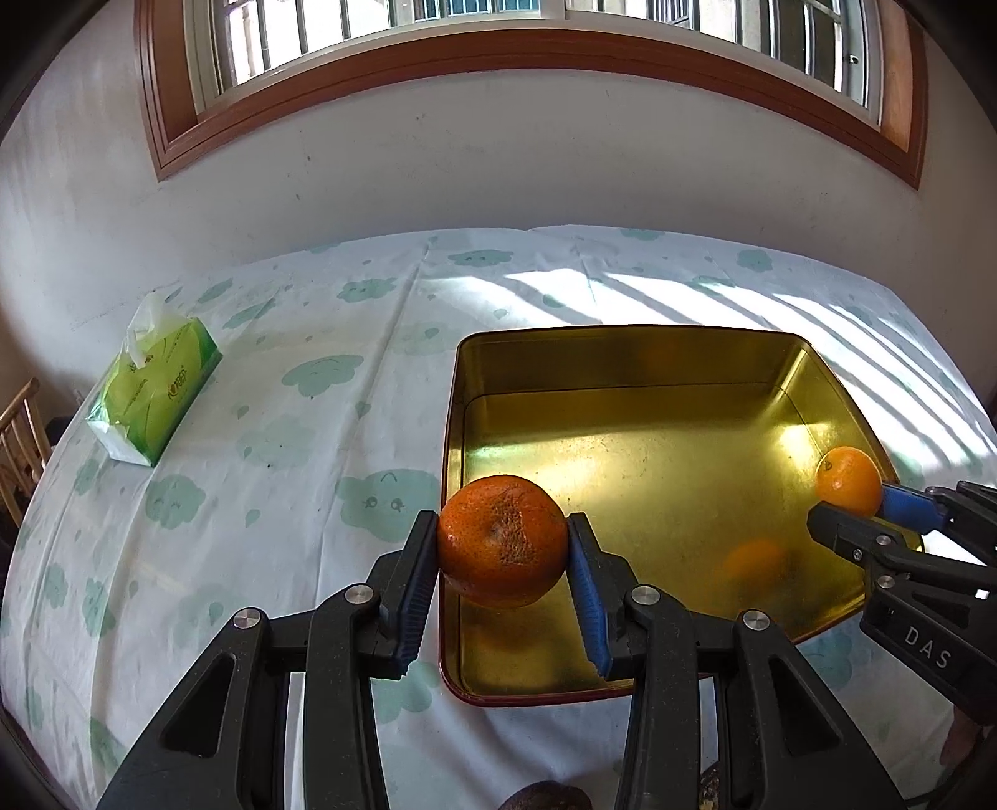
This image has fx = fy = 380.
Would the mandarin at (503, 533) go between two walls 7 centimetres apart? yep
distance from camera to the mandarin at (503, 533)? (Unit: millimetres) about 102 millimetres
